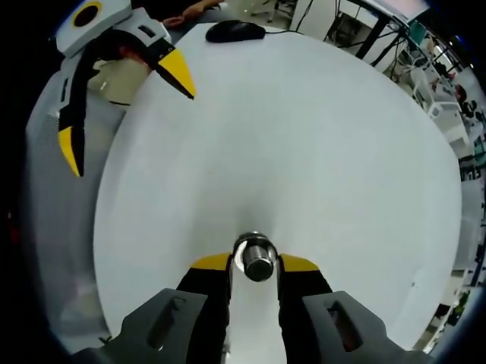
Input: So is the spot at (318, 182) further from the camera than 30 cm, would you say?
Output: no
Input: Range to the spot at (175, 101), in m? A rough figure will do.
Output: 0.18
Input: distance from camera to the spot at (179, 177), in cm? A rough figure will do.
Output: 16
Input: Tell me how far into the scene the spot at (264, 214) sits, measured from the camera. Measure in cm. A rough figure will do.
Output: 16
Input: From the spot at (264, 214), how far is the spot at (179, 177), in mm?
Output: 97
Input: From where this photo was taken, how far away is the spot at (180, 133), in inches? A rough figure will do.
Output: 7
